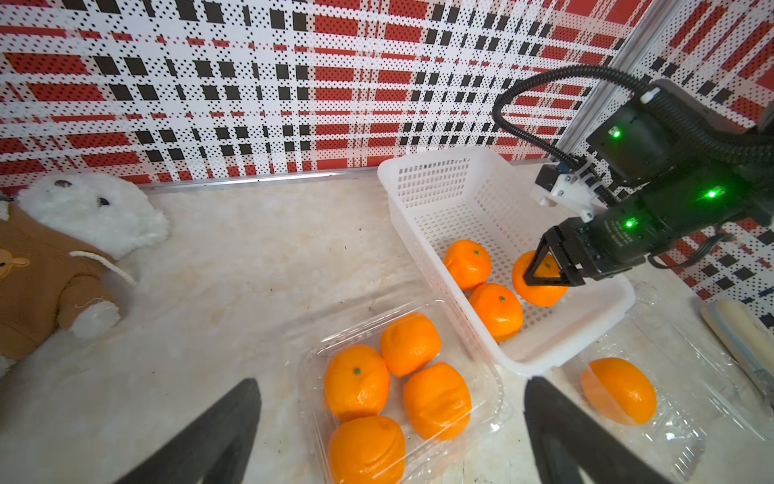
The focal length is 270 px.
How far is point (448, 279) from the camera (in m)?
0.330
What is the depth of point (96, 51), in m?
0.346
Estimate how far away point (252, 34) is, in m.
0.391
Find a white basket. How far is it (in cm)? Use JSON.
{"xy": [458, 194], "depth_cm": 57.7}
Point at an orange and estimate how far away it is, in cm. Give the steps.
Location: (436, 395)
Endpoints: (408, 417), (468, 390)
Size in pixels = √((468 − 408)² + (417 − 390)²) = 66 px
Physical size ≈ 7.2 cm
Depth = focal length × physical size ÷ size in pixels = 270 × 7.2 ÷ 66 = 29.5 cm
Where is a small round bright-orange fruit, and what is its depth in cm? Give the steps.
Location: (356, 380)
Endpoints: (324, 389), (389, 375)
Size in pixels = √((389 − 324)² + (389 − 375)²) = 66 px
Physical size ≈ 7.0 cm
Depth = focal length × physical size ÷ size in pixels = 270 × 7.0 ÷ 66 = 28.6 cm
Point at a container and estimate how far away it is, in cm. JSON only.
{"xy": [431, 456], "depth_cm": 30.6}
